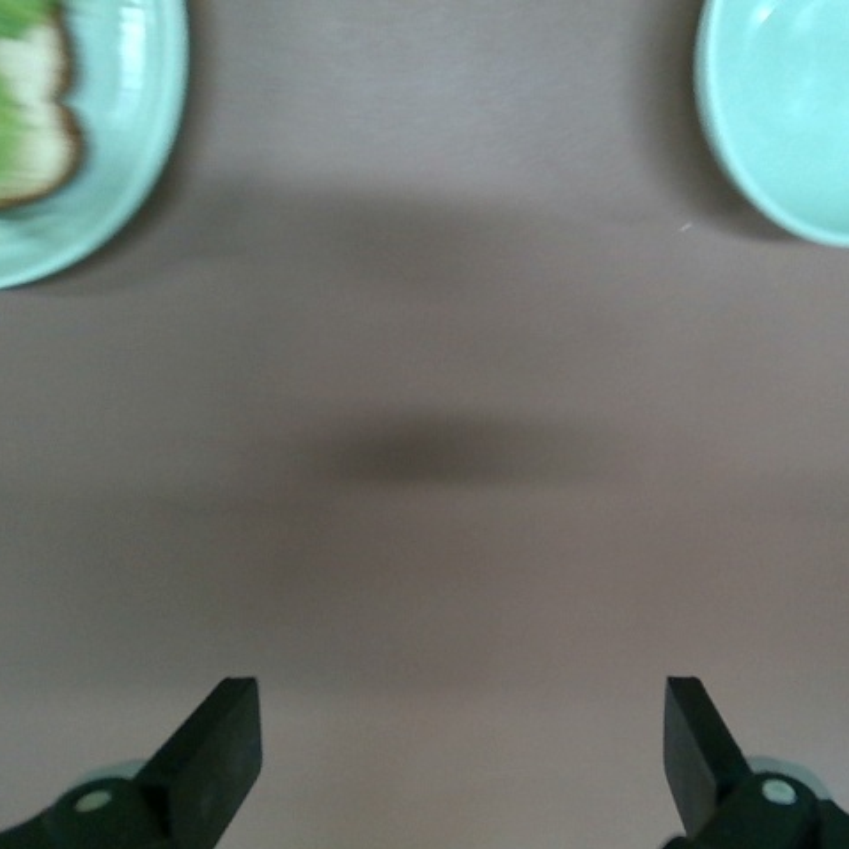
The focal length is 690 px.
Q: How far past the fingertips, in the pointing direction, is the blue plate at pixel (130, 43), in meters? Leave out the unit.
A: 0.099
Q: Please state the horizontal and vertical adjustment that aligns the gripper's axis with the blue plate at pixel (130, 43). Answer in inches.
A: 5.0 to the left and 7.7 up
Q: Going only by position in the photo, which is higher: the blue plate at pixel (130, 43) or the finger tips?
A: the blue plate at pixel (130, 43)
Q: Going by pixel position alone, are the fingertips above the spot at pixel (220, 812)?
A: yes
